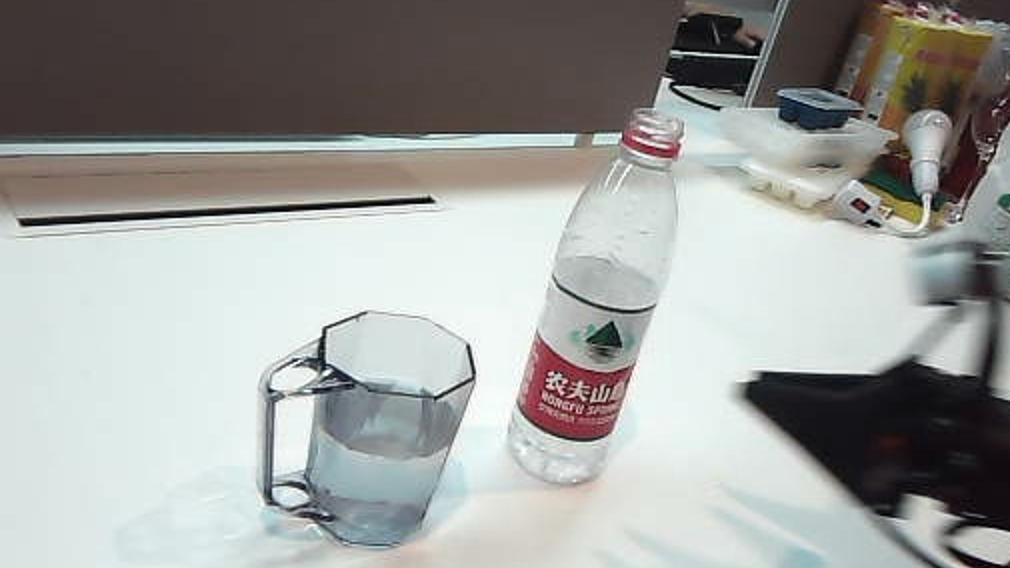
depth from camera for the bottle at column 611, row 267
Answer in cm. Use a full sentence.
The bottle at column 611, row 267 lies at roughly 50.1 centimeters from the camera.
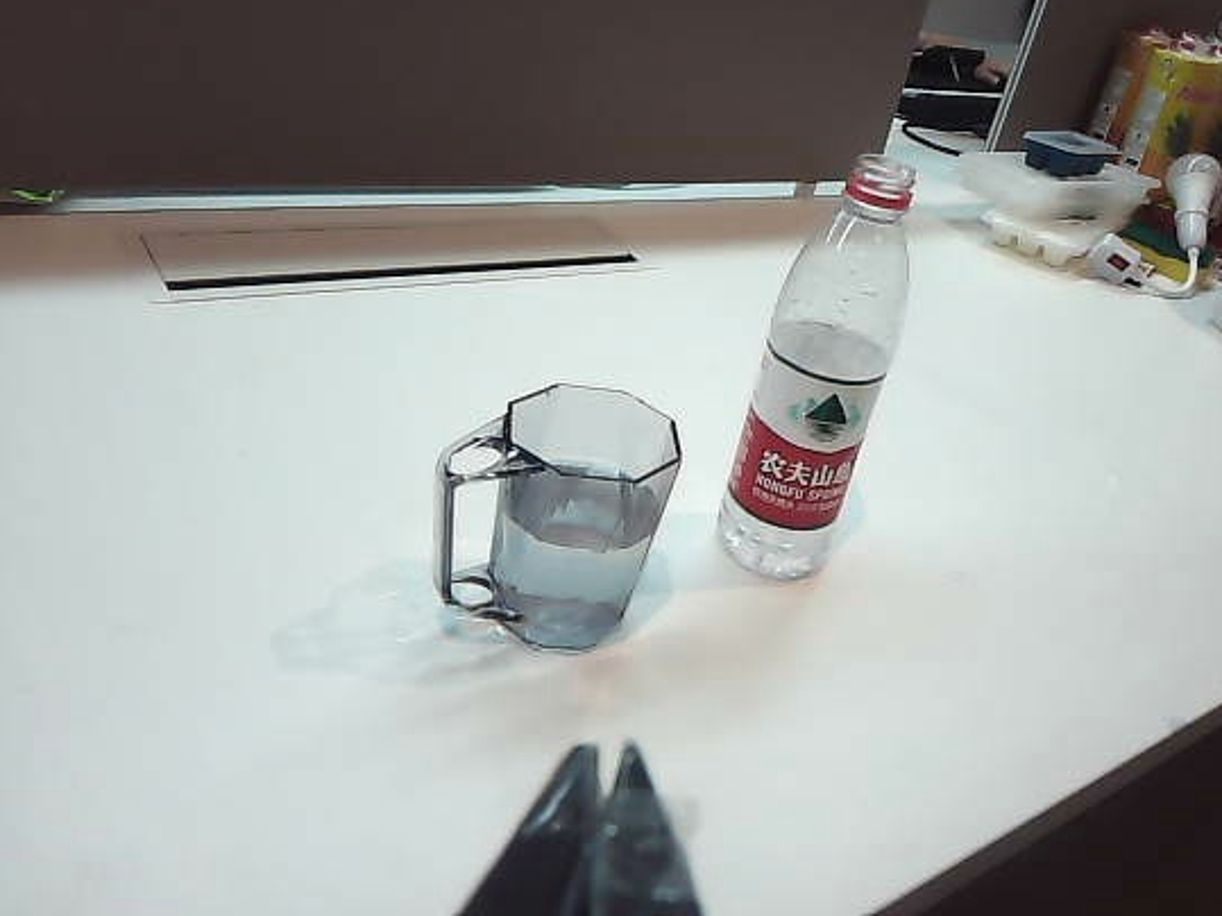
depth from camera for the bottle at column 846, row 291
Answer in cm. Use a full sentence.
The bottle at column 846, row 291 lies at roughly 49.7 centimeters from the camera.
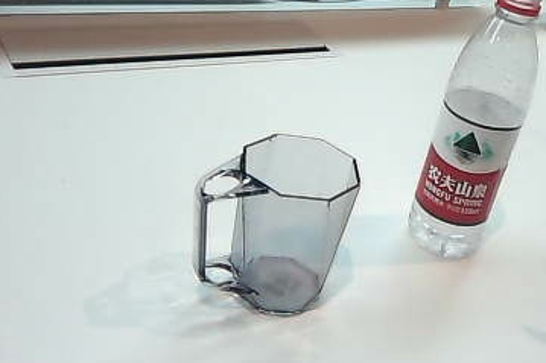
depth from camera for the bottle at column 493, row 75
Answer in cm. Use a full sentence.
The bottle at column 493, row 75 lies at roughly 49.7 centimeters from the camera.
